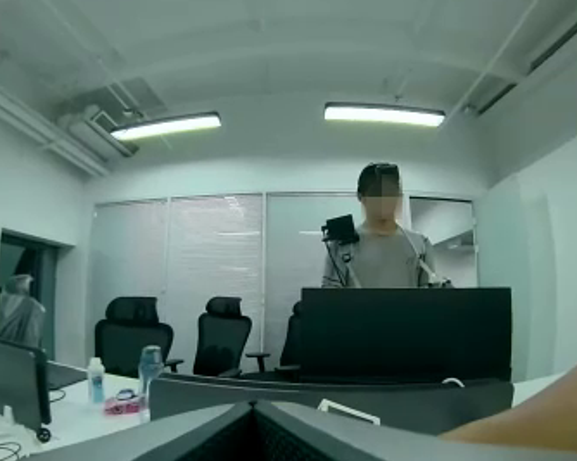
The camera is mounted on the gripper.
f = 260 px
Is the surface at column 456, row 154 further away from the camera than the person at column 382, row 237? Return a boolean. (Use "n/a" if it's out of view.) true
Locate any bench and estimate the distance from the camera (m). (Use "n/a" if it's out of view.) n/a
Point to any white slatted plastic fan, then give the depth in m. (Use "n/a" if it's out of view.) n/a
Please tell me the depth of the surface at column 163, row 178 as seen from the camera. Round it. Reply in plain English. Estimated at 3.0 m.
How far does the surface at column 71, row 132 lie from the point of view of this shot? Round it. Reply in plain English. The camera is 2.4 m from the surface at column 71, row 132.
